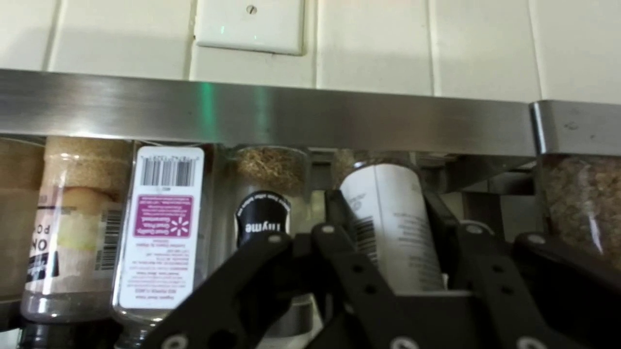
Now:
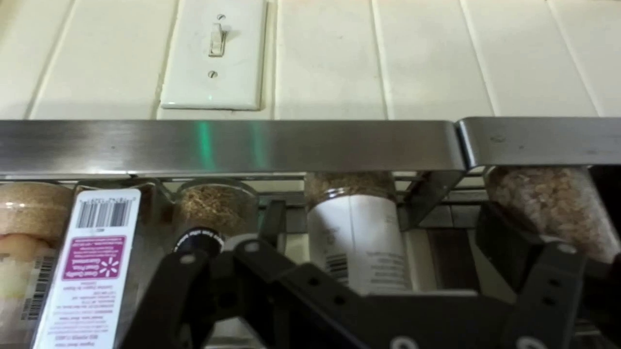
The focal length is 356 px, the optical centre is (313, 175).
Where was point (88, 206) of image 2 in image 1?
[151, 163]
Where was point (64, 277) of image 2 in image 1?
[135, 234]
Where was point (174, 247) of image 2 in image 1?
[239, 208]
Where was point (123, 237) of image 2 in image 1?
[190, 198]
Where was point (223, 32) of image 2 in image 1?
out of view
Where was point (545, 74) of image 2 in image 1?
[595, 36]
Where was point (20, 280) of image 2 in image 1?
[89, 233]
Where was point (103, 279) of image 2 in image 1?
[174, 238]
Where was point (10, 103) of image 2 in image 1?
[26, 30]
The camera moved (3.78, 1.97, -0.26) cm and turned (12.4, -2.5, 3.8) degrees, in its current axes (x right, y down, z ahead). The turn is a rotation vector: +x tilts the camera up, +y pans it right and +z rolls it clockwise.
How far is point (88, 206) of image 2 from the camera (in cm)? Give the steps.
Same point in image 1: (151, 163)
Lens distortion: small
With the camera's turn undone = (151, 163) rotated by (-12.4, 2.5, -3.8) degrees = (169, 251)
Parallax in x = 169 − 88 = 81 px
Pixels from centre = 169 − 313 = -144 px
Depth = (focal length × move right − pixels from centre × move ahead) ÷ parallax = (356 × 3.78 − (-144) × (-0.26)) ÷ 81 = (1345.68 − 37.44) ÷ 81 = 1308.24 ÷ 81 = 16.2 cm
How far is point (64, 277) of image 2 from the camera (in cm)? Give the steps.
Same point in image 1: (135, 234)
Lens distortion: small
With the camera's turn undone = (135, 234) rotated by (-12.4, 2.5, -3.8) degrees = (150, 327)
Parallax in x = 150 − 64 = 86 px
Pixels from centre = 150 − 313 = -163 px
Depth = (focal length × move right − pixels from centre × move ahead) ÷ parallax = (356 × 3.78 − (-163) × (-0.26)) ÷ 86 = (1345.68 − 42.38) ÷ 86 = 1303.3 ÷ 86 = 15.2 cm
